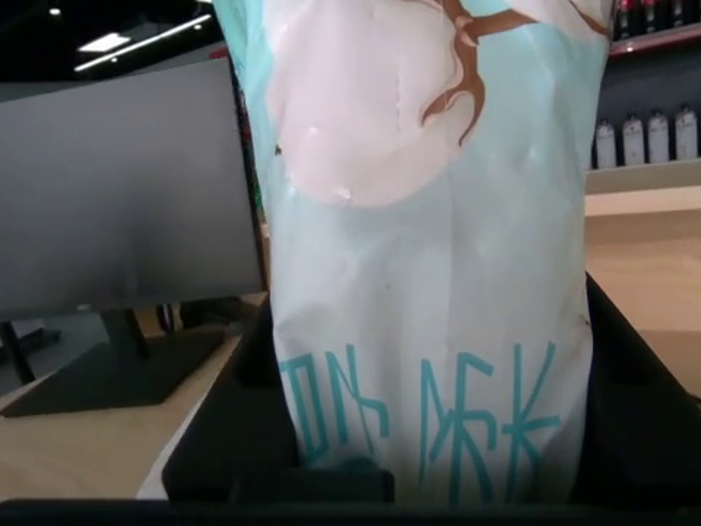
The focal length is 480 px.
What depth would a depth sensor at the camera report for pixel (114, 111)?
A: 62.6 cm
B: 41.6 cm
A
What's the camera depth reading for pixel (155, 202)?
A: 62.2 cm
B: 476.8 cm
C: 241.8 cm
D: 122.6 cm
A
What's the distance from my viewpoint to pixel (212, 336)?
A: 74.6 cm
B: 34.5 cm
A
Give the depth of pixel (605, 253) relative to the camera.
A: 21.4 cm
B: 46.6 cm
B
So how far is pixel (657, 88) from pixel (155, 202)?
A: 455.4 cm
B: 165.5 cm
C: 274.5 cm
B
